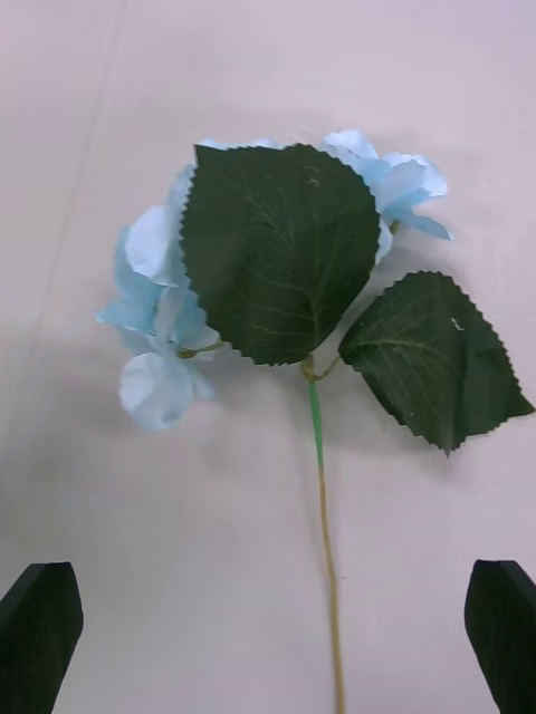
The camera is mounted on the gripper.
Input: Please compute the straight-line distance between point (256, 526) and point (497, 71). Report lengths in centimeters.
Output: My estimate is 27.6 centimeters.
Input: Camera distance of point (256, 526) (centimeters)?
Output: Somewhere near 24.7 centimeters.
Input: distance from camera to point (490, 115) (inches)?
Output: It's 8.9 inches away.
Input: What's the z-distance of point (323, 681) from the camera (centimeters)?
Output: I'd say 23.8 centimeters.
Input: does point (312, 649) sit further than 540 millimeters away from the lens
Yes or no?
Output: No.
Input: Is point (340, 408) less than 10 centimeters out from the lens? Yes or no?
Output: No.
